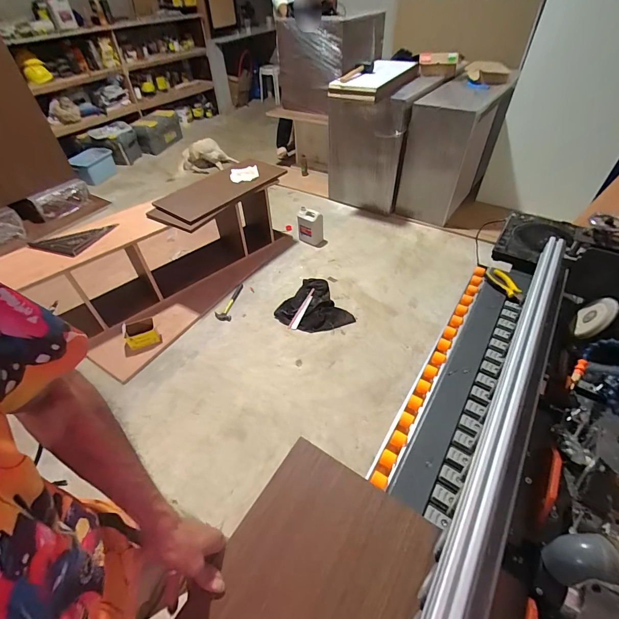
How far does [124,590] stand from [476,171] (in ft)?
9.345

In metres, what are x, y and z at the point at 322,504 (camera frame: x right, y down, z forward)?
(0.021, 0.313, 0.528)

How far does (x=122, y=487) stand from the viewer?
42.1 centimetres

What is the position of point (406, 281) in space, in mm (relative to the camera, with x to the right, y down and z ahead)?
(605, -177, 2062)

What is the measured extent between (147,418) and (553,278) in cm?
157.9

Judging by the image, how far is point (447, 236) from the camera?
7.564 feet

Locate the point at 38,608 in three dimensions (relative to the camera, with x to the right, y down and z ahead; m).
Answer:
(-0.192, 0.211, 0.233)

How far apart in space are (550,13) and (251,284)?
7.424ft

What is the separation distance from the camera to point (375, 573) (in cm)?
47.5

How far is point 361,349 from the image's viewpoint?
1.722m

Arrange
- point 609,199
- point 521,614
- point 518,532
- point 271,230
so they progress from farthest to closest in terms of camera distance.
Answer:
point 271,230
point 609,199
point 518,532
point 521,614

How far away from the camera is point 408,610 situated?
0.452 metres

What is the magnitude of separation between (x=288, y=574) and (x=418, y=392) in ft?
1.321

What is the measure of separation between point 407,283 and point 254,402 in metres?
1.171

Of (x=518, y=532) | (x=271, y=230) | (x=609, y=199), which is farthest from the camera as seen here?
(x=271, y=230)

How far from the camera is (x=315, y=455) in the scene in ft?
1.912

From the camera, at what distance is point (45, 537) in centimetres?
23.8

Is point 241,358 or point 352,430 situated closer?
point 352,430

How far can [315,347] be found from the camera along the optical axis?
172.3 cm

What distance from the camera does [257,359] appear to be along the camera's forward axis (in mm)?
1688

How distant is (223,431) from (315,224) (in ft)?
4.568

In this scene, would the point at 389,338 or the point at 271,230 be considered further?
the point at 271,230
